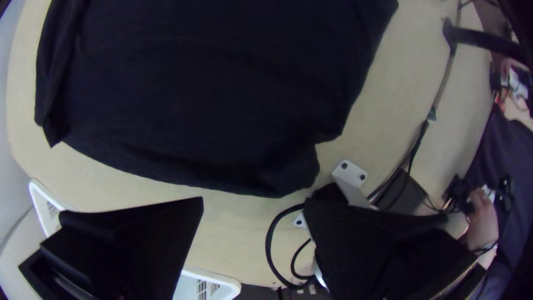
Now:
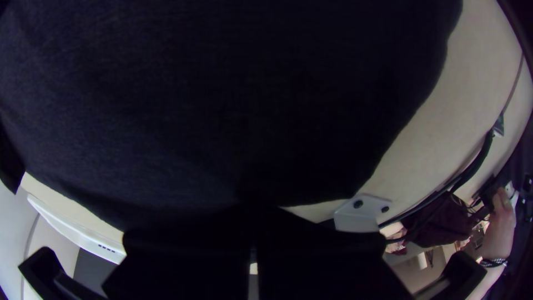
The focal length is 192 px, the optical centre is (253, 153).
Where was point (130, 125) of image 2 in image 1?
[246, 96]
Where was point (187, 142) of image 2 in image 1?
[271, 108]
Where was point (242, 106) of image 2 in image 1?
[296, 95]
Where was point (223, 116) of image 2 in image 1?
[288, 98]
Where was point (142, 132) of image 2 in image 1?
[251, 100]
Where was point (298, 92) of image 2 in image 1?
[315, 92]
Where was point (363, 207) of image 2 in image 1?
[347, 169]
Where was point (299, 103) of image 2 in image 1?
[315, 96]
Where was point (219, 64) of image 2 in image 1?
[291, 78]
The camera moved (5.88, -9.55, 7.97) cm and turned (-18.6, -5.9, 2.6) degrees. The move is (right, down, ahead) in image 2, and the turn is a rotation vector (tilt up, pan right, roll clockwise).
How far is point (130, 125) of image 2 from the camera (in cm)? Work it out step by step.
In image 1: (246, 96)
Lens distortion: too large to triangulate
Estimated depth ≈ 6.9 cm
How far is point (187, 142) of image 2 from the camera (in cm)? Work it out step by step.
In image 1: (271, 108)
Lens distortion: small
With the camera's turn undone = (271, 108) rotated by (18.6, 5.9, -2.6) degrees = (292, 31)
Disparity in y = 31 - 142 = -111 px
Pixels from centre = 31 - 153 = -122 px
Depth = (focal length · move down - pixels from centre · move ahead) / disparity = (192 · (-9.55) - (-122) · 7.97) / (-111) = (-1833.6 - (-972.34)) / (-111) = -861.26 / (-111) = 7.8 cm
